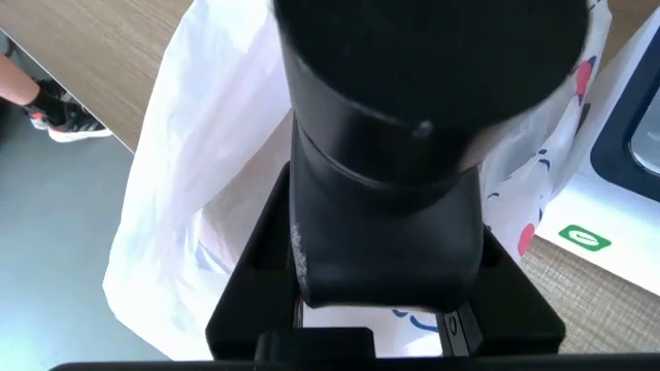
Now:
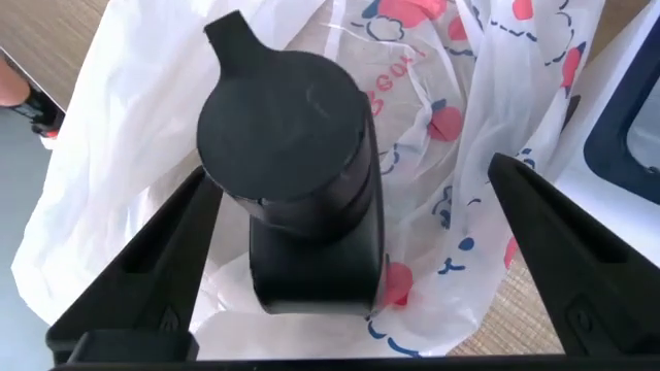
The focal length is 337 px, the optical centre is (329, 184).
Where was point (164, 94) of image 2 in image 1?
[212, 125]
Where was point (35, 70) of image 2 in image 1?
[97, 109]
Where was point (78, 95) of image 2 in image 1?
[145, 135]
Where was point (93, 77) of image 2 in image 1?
[157, 117]
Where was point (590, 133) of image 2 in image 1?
[595, 140]
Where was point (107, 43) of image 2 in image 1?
[166, 87]
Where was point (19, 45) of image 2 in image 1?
[83, 89]
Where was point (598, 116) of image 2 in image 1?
[602, 125]
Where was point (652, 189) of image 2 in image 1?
[656, 188]
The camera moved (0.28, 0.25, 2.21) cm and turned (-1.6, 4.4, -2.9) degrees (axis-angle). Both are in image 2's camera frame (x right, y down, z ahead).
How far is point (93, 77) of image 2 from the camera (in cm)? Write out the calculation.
Match in image 1: (157, 117)
Lens distortion: small
With the camera's turn undone = (157, 117) rotated by (1.6, -4.4, 2.9) degrees = (126, 94)
Disparity in x = 126 - 93 = 33 px
Pixels from centre = 126 - 329 = -203 px
Depth = (focal length · move right - pixels from centre · move ahead) / disparity = (337 · 0.28 - (-203) · 2.21) / 33 = (94.36 - (-448.63)) / 33 = 542.99 / 33 = 16.5 cm
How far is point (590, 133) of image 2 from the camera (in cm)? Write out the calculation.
Match in image 1: (595, 140)
Lens distortion: small
With the camera's turn undone = (595, 140) rotated by (1.6, -4.4, 2.9) degrees = (558, 145)
Disparity in x = 558 - 590 = -32 px
Pixels from centre = 558 - 329 = 229 px
Depth = (focal length · move right - pixels from centre · move ahead) / disparity = (337 · 0.28 - 229 · 2.21) / (-32) = (94.36 - 506.09) / (-32) = -411.73 / (-32) = 12.9 cm
